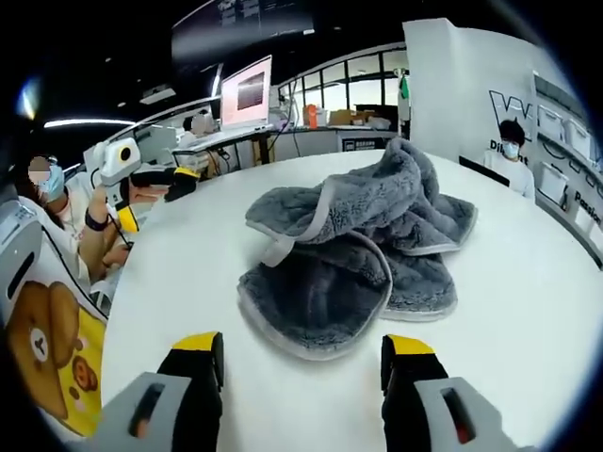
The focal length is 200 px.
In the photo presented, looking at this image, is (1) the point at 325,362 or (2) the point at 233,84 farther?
(2) the point at 233,84

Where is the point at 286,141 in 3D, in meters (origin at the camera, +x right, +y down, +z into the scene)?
(-0.160, -0.971, 1.776)

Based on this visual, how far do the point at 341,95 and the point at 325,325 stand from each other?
4937mm

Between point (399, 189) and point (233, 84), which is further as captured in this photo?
point (233, 84)

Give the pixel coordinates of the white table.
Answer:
(529,311)

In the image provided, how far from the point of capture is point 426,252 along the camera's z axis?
18.0cm

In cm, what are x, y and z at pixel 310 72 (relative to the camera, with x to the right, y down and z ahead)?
(19.3, -454.5, 391.5)

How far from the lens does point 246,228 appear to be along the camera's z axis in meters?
0.299

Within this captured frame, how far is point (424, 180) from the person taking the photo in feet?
0.695

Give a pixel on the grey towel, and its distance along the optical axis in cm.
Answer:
[353,254], 17.0 cm

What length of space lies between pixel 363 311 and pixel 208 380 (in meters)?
0.119

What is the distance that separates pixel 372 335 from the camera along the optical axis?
143mm

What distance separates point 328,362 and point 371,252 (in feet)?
0.324

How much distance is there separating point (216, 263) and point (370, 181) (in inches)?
7.94

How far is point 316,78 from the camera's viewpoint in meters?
4.037

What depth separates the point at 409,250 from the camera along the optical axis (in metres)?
0.185

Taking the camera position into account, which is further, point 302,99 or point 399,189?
point 302,99

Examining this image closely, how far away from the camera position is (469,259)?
0.196 meters

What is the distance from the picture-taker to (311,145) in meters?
1.869
